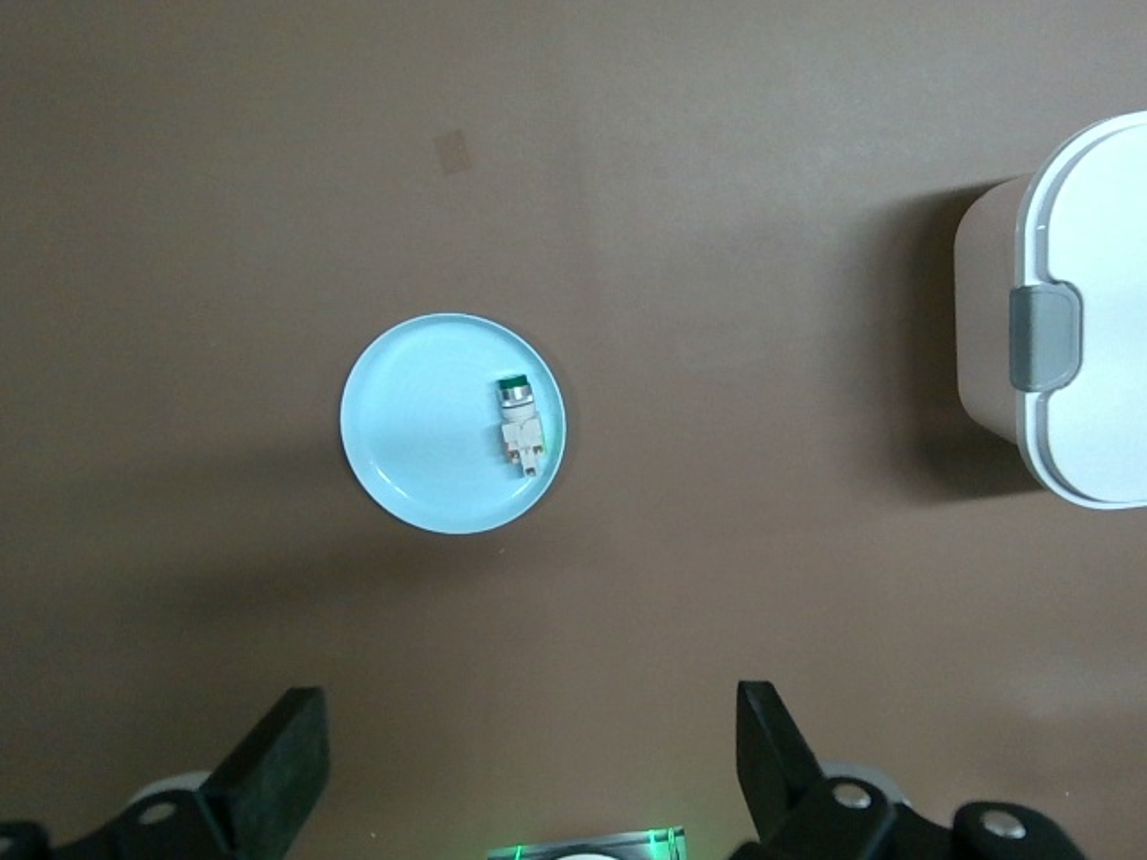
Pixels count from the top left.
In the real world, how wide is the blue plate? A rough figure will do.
187 millimeters
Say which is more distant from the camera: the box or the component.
The component
